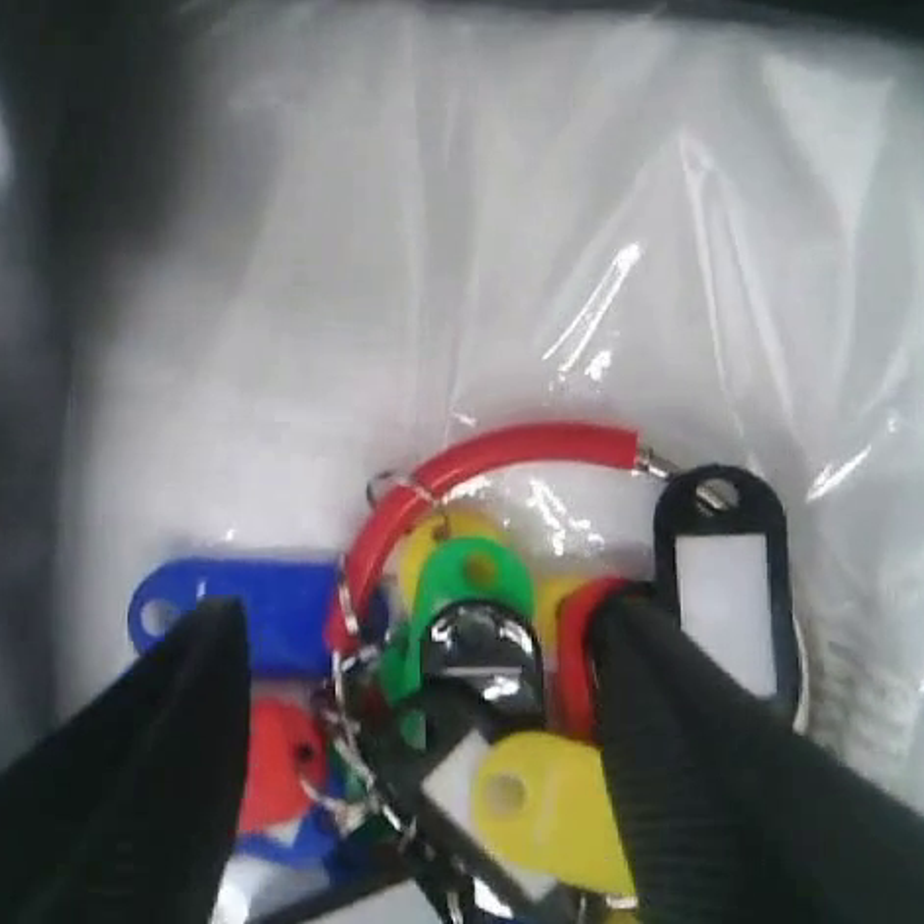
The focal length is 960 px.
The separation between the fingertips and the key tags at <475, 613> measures 2 inches.
